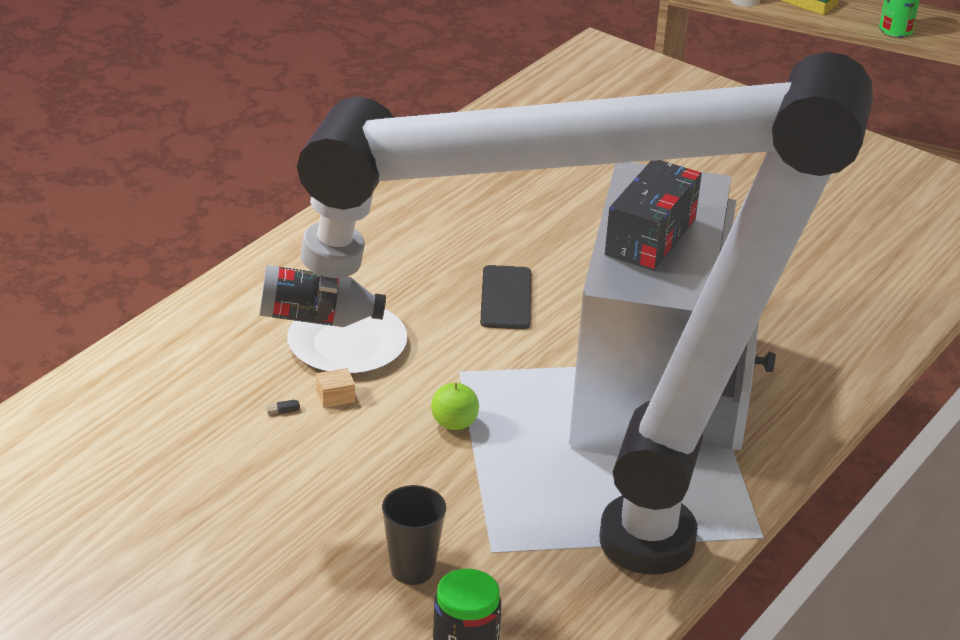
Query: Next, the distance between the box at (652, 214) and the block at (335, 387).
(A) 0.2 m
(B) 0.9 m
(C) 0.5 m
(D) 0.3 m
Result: (C)
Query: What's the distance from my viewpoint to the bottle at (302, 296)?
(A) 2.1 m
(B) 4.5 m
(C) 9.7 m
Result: (A)
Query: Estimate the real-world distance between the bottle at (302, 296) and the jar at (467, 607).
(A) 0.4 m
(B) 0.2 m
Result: (A)
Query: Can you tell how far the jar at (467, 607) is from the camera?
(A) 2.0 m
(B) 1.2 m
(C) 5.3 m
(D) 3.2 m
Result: (A)
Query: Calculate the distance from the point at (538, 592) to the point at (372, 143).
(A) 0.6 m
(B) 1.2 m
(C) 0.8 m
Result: (A)
